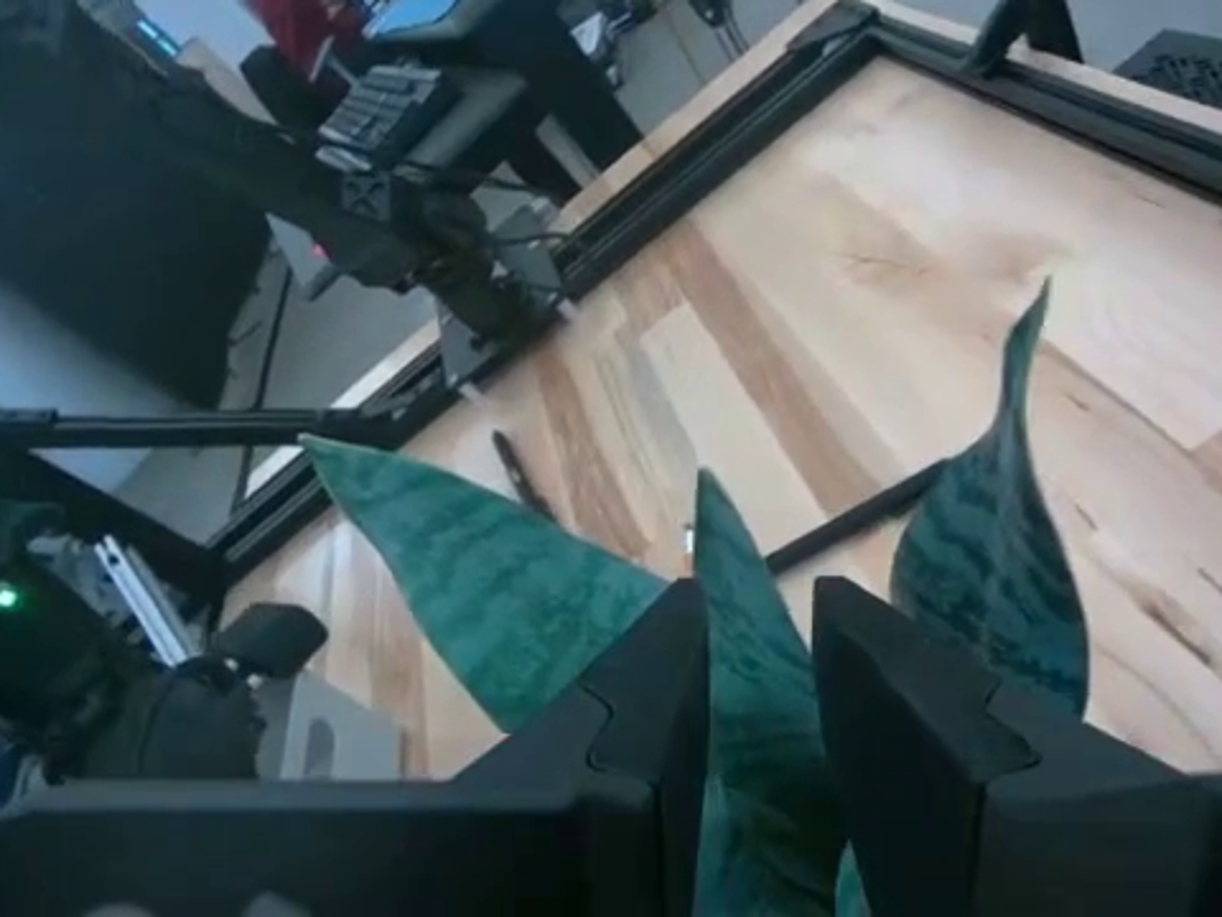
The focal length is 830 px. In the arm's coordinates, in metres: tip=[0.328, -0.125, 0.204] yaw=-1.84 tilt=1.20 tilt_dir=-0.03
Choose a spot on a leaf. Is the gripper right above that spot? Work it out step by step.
Leaf: at (528, 597)
Where the gripper would land: below the picture
Gap right in the picture ≈ -0.059 m
Gap up in the picture ≈ 0.033 m
Picture right, in the arm's axes = (cos(yaw), sin(yaw)) = (cos(-1.84), sin(-1.84)) = (-0.266, -0.964)
Picture up, in the arm's axes = (-sin(yaw), cos(yaw)) = (0.964, -0.266)
Move = gap right × picture right + gap up × picture up = -0.059 × (-0.266, -0.964) + 0.033 × (0.964, -0.266) = (0.048, 0.048) m
New position = tip + move = (0.328, -0.125) + (0.048, 0.048) = (0.376, -0.077) m
Distance to move = √(0.048² + 0.048²) = 0.068 m
Lined up (within 0.02 m)? 0.068 ≥ 0.02, so no
